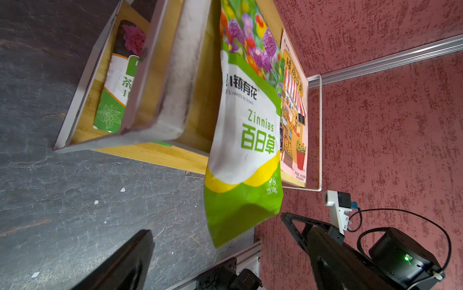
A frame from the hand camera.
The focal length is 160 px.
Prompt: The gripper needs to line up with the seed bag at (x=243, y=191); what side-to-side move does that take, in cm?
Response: Probably 1.0 cm to the right.

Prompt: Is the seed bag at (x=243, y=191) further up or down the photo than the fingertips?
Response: The seed bag at (x=243, y=191) is further up in the photo.

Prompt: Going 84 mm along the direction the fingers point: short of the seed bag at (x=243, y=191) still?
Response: No.

